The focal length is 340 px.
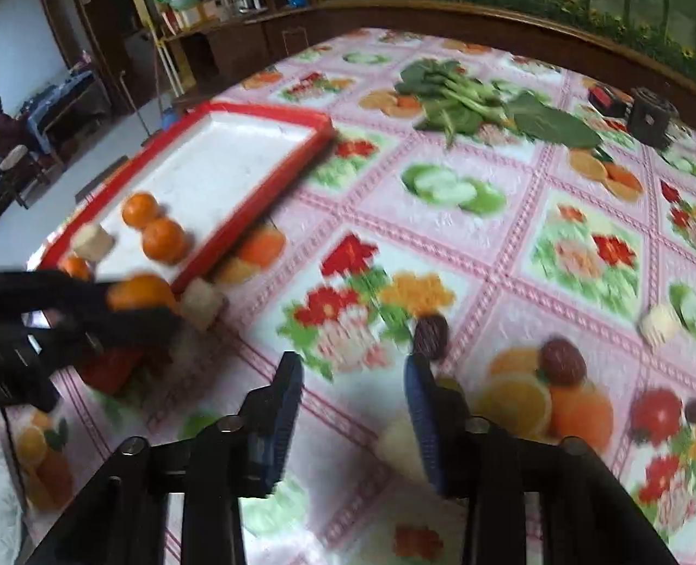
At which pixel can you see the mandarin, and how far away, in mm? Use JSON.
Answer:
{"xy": [140, 293], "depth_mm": 126}

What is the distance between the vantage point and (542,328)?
6.83 inches

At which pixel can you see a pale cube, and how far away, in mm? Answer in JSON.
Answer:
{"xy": [203, 302], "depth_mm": 194}

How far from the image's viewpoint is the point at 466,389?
0.163 m

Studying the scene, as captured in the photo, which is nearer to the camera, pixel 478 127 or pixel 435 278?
pixel 435 278

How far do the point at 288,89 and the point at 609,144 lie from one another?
41.6 cm

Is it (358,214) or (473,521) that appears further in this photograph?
(358,214)

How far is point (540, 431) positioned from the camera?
5.60 inches

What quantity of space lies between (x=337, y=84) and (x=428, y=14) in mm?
890

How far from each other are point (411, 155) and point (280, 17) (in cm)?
133.1

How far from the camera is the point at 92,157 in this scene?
7.417 feet

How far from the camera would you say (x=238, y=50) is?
123.7 centimetres

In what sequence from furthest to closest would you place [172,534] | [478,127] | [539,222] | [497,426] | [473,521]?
1. [478,127]
2. [539,222]
3. [172,534]
4. [497,426]
5. [473,521]

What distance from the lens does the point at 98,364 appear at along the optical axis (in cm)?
15.9

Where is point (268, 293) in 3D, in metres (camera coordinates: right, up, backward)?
(-0.052, -0.007, -0.215)

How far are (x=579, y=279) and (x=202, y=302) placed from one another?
246mm

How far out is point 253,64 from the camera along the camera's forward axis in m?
1.281

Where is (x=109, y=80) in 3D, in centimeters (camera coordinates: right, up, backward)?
(-254.0, 212.7, -238.2)

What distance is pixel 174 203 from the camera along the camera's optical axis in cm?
28.5

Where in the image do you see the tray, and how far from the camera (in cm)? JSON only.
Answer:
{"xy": [254, 128], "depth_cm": 34.0}
